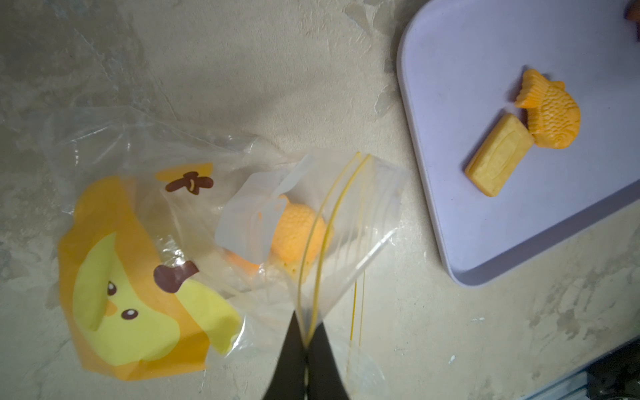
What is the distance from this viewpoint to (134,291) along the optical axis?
12.3 centimetres

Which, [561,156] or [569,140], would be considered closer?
[569,140]

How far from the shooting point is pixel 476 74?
17.1 cm

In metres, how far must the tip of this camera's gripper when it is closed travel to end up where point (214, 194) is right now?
0.091

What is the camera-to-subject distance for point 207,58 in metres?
0.138

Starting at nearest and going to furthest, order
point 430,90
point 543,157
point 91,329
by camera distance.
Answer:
point 91,329 < point 430,90 < point 543,157

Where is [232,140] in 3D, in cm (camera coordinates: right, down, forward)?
(-5.3, -3.4, 15.0)

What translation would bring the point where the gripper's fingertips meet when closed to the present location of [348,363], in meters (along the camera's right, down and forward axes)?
(0.036, 0.100, 0.118)

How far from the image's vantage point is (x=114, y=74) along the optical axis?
0.132 m

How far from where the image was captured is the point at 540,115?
0.177 metres

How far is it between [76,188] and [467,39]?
284 millimetres

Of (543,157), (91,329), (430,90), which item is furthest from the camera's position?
(543,157)

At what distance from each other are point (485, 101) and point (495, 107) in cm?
1.2

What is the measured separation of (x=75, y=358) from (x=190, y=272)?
12.9 cm

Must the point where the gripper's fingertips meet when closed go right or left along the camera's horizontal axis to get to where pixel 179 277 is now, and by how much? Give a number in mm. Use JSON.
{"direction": "left", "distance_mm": 77}

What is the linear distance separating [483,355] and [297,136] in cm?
29.7

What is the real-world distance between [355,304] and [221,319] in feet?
0.366

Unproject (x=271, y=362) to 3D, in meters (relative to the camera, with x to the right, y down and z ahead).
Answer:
(-0.034, 0.138, 0.197)

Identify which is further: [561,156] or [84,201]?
[561,156]

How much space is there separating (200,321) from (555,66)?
1.055ft

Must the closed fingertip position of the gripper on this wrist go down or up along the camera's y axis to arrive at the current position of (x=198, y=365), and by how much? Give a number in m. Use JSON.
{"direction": "down", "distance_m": 0.057}

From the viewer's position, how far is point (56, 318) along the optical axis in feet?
0.518

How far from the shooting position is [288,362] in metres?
0.067

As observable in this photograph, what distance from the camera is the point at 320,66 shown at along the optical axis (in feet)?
0.494

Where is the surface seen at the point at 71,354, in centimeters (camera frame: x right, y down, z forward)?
(-17.7, 11.1, 16.5)

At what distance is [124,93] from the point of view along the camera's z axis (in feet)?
0.443
